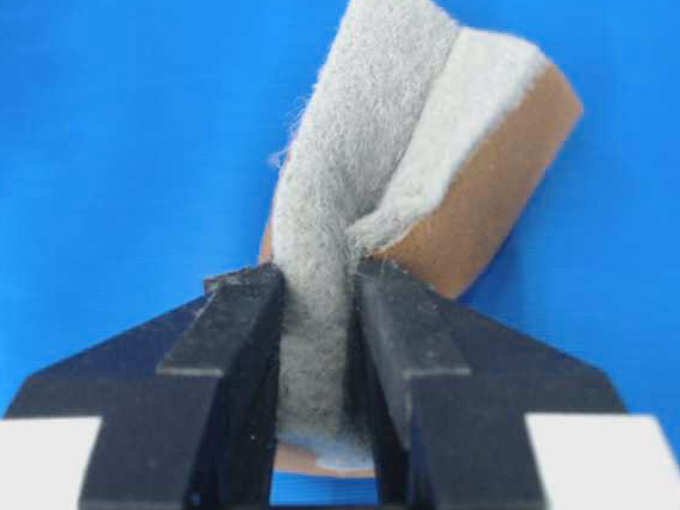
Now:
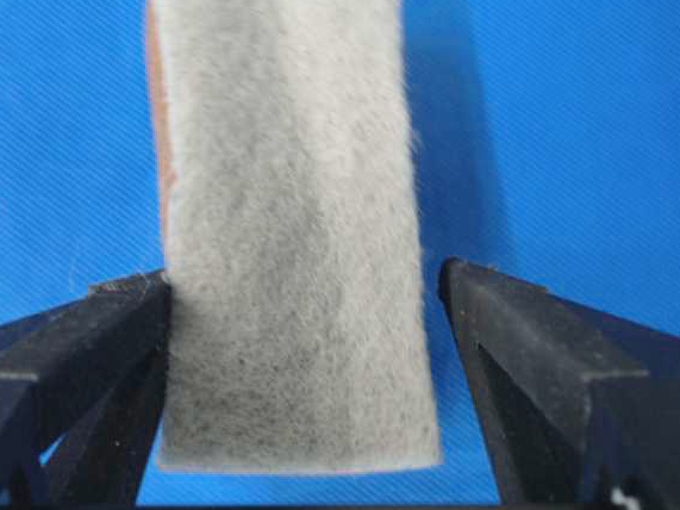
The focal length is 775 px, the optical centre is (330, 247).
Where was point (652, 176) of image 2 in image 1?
out of view
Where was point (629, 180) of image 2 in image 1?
out of view
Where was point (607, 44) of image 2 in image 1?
out of view
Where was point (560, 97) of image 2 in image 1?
out of view
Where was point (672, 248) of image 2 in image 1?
out of view
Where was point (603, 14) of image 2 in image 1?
out of view
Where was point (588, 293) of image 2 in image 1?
out of view
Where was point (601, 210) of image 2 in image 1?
out of view
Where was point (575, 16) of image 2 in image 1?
out of view
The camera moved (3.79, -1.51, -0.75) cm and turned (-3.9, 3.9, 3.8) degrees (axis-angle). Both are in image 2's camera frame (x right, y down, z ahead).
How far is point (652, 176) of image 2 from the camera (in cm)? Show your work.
Same point in image 1: out of view, so can't triangulate
Depth ≈ 20.1 cm
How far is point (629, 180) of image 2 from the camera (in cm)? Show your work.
Same point in image 1: out of view, so can't triangulate
Depth ≈ 20.0 cm
